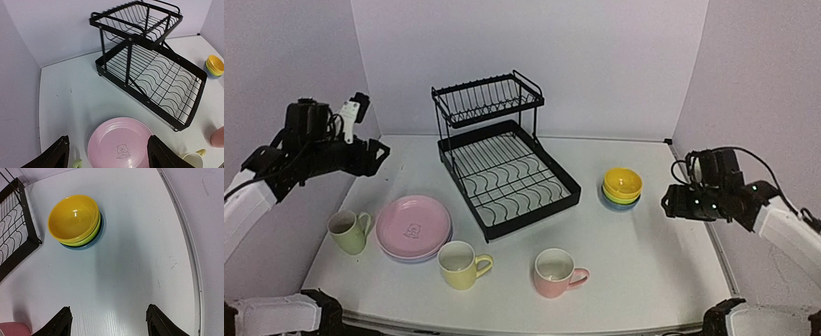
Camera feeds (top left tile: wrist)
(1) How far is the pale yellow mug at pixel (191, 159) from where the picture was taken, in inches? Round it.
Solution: 9 inches.
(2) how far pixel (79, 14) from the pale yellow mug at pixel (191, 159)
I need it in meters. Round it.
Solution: 0.65 meters.
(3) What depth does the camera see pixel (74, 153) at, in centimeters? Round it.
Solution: 33 centimeters.
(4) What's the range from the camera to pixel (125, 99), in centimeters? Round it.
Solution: 43 centimeters.
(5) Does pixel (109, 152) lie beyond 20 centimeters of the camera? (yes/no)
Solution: Yes.
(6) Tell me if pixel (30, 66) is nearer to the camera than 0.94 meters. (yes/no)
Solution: Yes.
